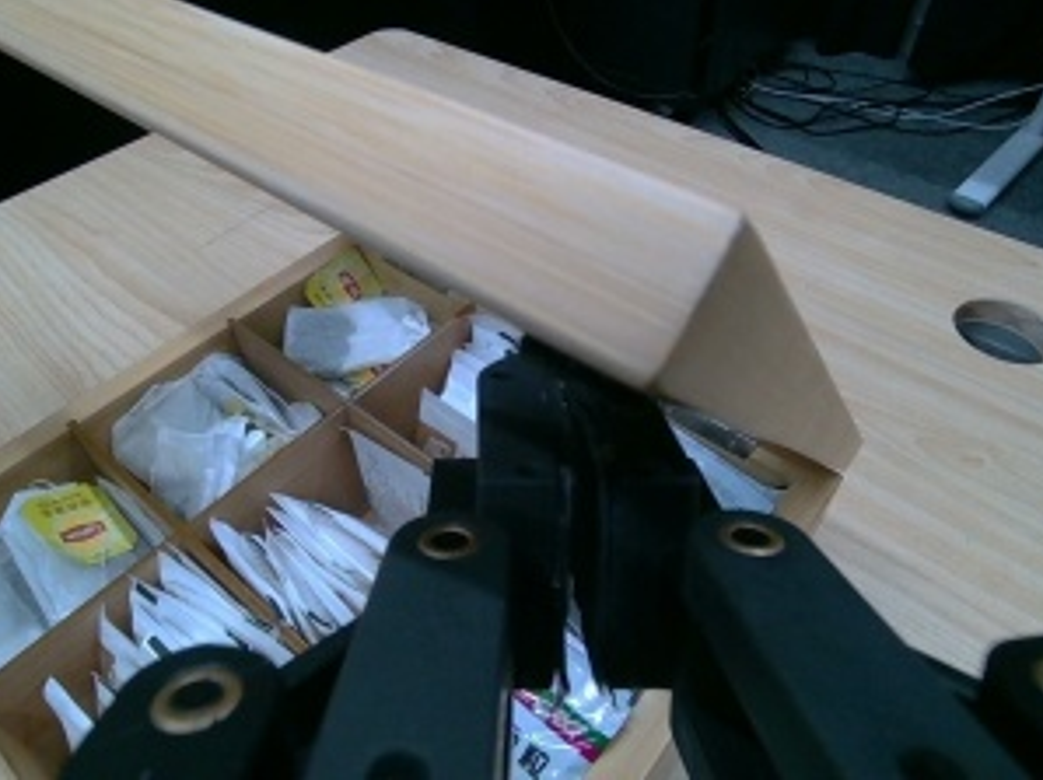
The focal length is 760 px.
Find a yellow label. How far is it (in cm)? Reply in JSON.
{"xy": [71, 512], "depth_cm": 25.4}
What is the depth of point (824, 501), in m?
0.237
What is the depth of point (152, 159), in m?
0.540
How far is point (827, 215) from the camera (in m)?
0.465
